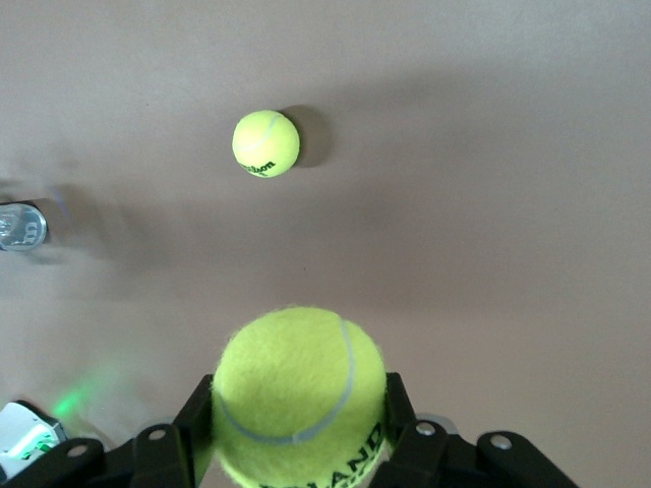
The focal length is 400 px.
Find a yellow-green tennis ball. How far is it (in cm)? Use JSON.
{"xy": [299, 381], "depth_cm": 12.2}
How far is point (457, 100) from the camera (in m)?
0.36
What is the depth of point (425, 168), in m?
0.40
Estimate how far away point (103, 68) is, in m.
0.47
